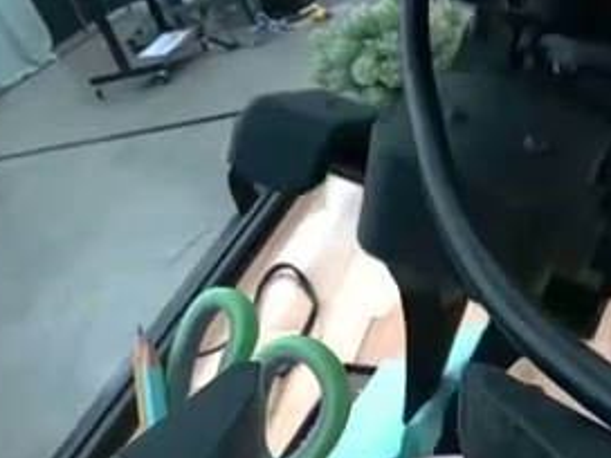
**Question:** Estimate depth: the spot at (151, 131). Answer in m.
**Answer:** Its depth is about 3.689 m.

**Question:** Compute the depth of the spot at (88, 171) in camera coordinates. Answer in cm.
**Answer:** Approximately 350.4 cm.

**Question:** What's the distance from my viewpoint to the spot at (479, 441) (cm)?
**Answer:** Maybe 9.4 cm.

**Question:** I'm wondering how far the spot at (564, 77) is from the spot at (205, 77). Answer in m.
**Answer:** About 4.078 m apart.

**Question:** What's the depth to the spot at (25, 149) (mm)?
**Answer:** It's roughly 4183 mm from the lens.

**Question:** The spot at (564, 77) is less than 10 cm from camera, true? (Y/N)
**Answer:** N

